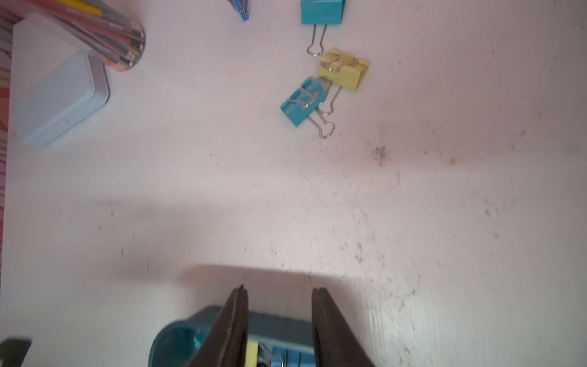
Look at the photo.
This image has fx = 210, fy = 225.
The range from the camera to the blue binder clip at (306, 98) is 25.1 centimetres.
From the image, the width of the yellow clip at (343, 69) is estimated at 5.3 centimetres.
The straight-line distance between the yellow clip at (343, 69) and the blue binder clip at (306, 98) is 5.0 centimetres.
